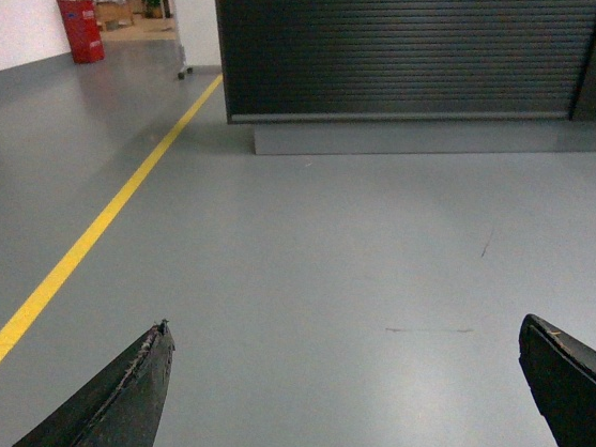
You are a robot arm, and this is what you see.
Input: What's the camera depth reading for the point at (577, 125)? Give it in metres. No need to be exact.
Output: The range from the camera to the point at (577, 125) is 1.7 meters.
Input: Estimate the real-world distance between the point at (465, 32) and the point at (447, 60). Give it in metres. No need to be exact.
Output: The point at (447, 60) lies at a distance from the point at (465, 32) of about 0.1 meters.
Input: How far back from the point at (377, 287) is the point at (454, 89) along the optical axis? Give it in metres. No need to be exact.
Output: The point at (454, 89) is more remote from the camera than the point at (377, 287) by 0.6 meters.
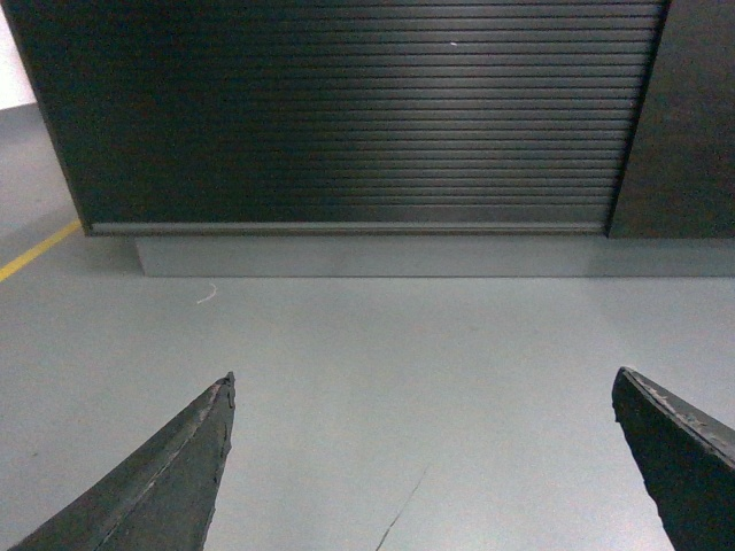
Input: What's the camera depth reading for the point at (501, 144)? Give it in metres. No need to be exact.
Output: The range from the camera to the point at (501, 144) is 1.1 meters.
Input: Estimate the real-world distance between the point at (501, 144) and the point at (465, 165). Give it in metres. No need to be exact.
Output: The point at (465, 165) lies at a distance from the point at (501, 144) of about 0.1 meters.
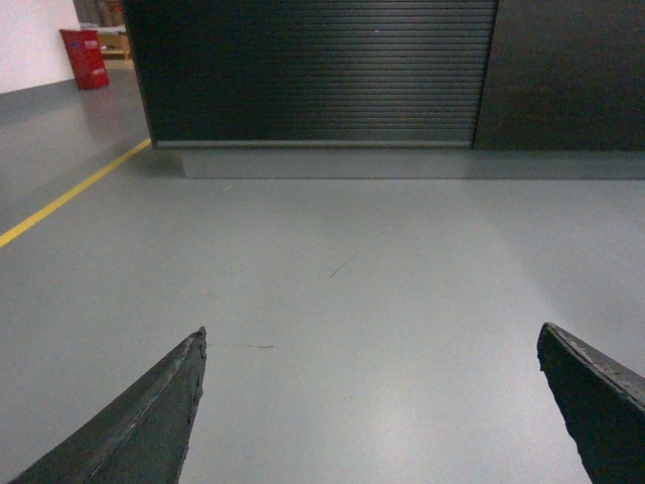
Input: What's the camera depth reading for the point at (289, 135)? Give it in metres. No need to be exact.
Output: The range from the camera to the point at (289, 135) is 1.7 meters.
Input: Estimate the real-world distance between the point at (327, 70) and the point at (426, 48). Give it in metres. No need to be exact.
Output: The point at (426, 48) lies at a distance from the point at (327, 70) of about 0.4 meters.
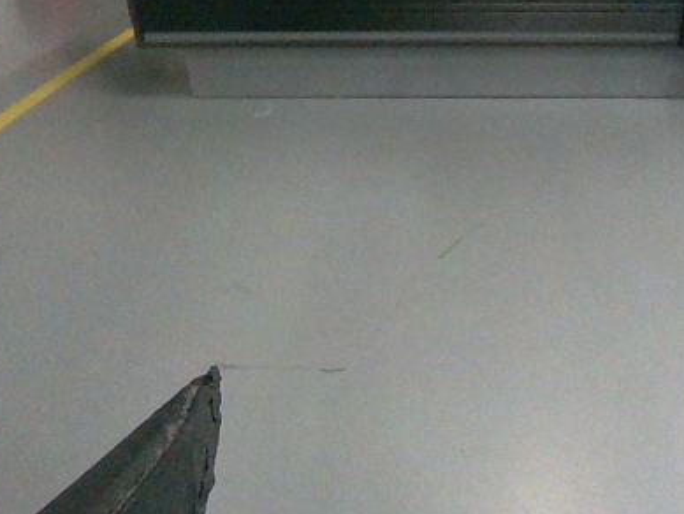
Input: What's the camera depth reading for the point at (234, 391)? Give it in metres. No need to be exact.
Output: The range from the camera to the point at (234, 391) is 1.0 meters.
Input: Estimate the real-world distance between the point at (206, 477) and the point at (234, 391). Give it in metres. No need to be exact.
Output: The point at (234, 391) lies at a distance from the point at (206, 477) of about 0.9 meters.
